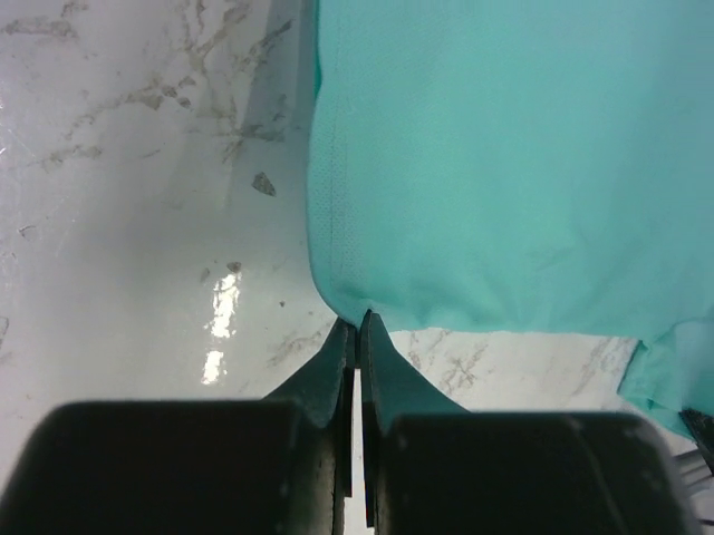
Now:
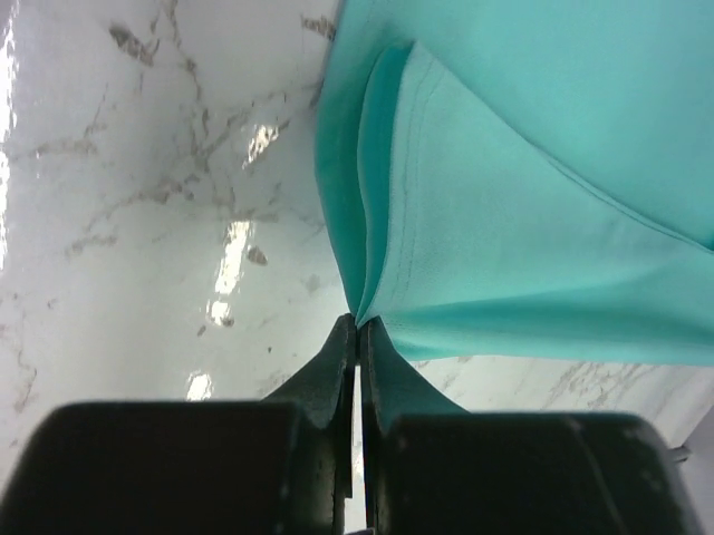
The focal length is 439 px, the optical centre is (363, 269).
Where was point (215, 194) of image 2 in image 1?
[214, 103]
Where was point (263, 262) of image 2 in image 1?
[271, 192]
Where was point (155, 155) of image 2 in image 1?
[145, 49]
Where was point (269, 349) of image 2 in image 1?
[281, 304]
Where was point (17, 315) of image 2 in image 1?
out of view
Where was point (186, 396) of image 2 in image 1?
[190, 362]
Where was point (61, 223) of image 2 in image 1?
[37, 125]
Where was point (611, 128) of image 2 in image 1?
[615, 60]
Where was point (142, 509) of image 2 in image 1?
on the gripper
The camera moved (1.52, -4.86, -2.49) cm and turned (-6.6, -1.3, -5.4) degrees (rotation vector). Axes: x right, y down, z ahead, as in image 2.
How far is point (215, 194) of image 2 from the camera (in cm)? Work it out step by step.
In image 1: (214, 103)
Lens distortion: small
Corrected for the turn = (214, 103) rotated by (6.6, 1.3, 5.4) degrees = (237, 30)
Disparity in y = 30 - 194 = -164 px
Pixels from centre = 30 - 269 = -239 px
Depth = (focal length * move down - pixels from centre * move ahead) / disparity = (439 * (-4.86) - (-239) * (-2.49)) / (-164) = (-2133.54 - 595.11) / (-164) = -2728.65 / (-164) = 16.6 cm
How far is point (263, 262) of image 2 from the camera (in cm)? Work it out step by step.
In image 1: (271, 192)
Lens distortion: small
Corrected for the turn = (271, 192) rotated by (6.6, 1.3, 5.4) degrees = (289, 131)
Disparity in y = 131 - 262 = -131 px
Pixels from centre = 131 - 269 = -138 px
Depth = (focal length * move down - pixels from centre * move ahead) / disparity = (439 * (-4.86) - (-138) * (-2.49)) / (-131) = (-2133.54 - 343.62) / (-131) = -2477.16 / (-131) = 18.9 cm
